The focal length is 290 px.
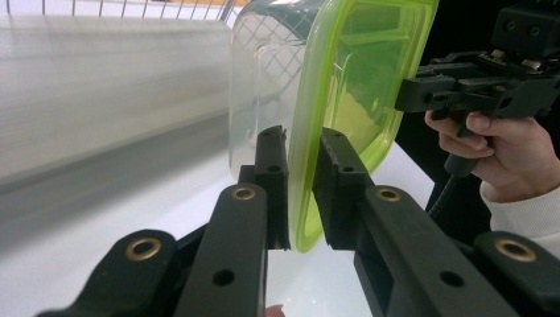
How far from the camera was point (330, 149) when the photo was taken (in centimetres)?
9.4

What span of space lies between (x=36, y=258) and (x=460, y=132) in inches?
12.57

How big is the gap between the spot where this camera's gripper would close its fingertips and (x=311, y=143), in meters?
0.018

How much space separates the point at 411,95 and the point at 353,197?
14.6cm

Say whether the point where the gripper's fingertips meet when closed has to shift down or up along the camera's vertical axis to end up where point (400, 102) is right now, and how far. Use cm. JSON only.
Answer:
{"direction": "up", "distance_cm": 4.8}

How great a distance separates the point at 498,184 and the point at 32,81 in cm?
43.1

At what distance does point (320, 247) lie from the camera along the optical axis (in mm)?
314

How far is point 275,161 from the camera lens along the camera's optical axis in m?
0.088

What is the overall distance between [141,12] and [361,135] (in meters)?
0.317

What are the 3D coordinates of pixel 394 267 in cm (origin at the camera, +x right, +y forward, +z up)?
(2.3, 5.8, -2.2)

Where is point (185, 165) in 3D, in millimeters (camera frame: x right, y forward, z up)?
(-92, 278, -7)

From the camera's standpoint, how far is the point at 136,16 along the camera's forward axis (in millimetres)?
342

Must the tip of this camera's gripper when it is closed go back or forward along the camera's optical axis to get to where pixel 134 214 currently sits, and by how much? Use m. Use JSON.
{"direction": "forward", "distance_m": 0.112}

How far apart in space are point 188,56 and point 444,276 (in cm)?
36.7

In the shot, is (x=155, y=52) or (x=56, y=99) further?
(x=155, y=52)

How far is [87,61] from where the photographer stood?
10.54 inches

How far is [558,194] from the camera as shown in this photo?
26.3 centimetres

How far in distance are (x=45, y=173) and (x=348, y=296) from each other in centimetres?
28.8

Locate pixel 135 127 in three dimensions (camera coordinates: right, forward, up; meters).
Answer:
(-0.133, 0.262, 0.029)

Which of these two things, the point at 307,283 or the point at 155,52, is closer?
the point at 307,283

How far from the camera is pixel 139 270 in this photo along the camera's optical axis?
5.3 centimetres

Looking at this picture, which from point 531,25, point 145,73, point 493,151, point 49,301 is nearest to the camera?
point 49,301

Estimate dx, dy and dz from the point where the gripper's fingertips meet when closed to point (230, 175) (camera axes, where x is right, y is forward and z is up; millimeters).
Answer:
(-62, 189, -10)

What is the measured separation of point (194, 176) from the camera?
277 mm

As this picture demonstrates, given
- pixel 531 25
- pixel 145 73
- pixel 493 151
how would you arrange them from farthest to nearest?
1. pixel 145 73
2. pixel 493 151
3. pixel 531 25

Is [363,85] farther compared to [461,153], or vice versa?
[461,153]

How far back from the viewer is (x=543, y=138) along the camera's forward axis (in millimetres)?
244
